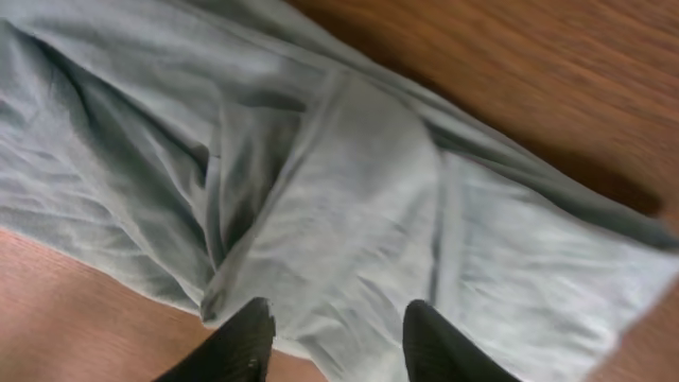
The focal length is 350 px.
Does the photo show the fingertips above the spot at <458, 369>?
Yes.
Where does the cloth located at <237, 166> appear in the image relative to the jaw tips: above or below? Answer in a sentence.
In the image, the cloth located at <237, 166> is above the jaw tips.
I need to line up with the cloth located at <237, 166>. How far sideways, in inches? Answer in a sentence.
Relative to the jaws, the side-to-side position of the cloth located at <237, 166> is 1.8 in to the left.
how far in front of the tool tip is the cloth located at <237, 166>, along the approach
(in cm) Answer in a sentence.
The forward distance from the fingertips along the approach axis to the cloth located at <237, 166> is 7.1 cm.
